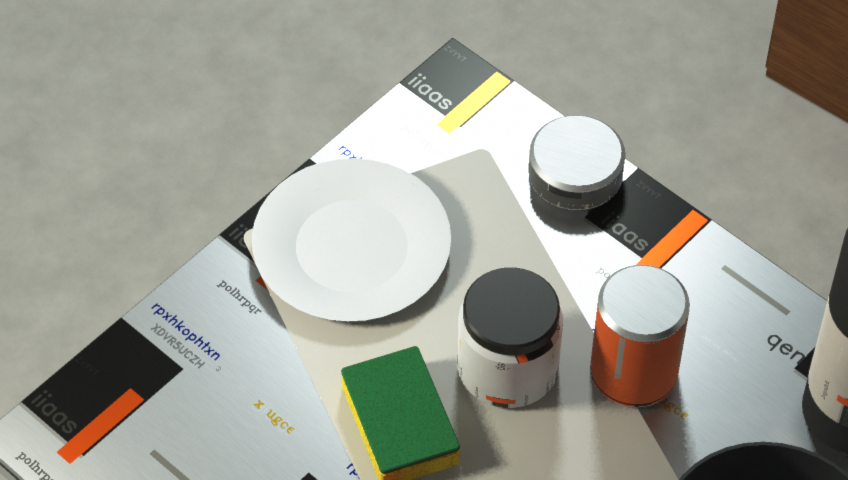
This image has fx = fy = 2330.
Depth to the point at (607, 145), please. Answer in meters.
Close to 2.05 meters.

Distance between the sponge at pixel (400, 415) and the jar at pixel (509, 337) please
Answer in meters.
Just about 0.11 meters.

How far away from the viewer does the can at pixel (639, 335) sit, in meters?
Roughly 1.85 meters.

